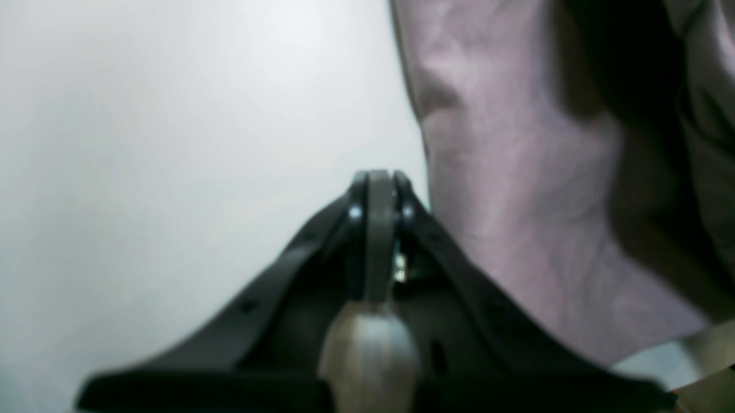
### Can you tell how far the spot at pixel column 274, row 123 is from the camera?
10.5 centimetres

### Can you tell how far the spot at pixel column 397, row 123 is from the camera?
11.0 centimetres

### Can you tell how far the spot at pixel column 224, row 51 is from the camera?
9.9 centimetres

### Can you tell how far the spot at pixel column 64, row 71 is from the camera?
9.5 centimetres

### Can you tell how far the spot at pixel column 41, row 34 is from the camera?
9.3 centimetres

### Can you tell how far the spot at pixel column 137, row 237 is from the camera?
10.6 centimetres

